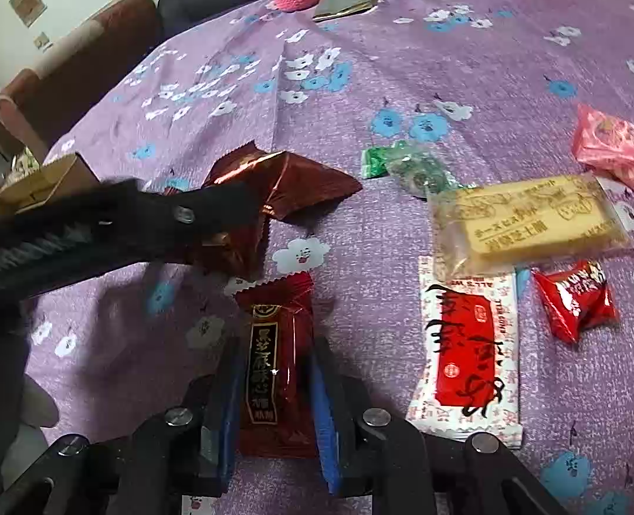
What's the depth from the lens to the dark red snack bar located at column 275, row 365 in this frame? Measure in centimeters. Around 11 cm.
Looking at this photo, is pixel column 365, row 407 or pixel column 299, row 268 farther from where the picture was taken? Pixel column 299, row 268.
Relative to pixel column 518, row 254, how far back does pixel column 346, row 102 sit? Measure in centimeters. Around 11 cm.
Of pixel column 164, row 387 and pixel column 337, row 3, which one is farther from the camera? Pixel column 337, row 3.
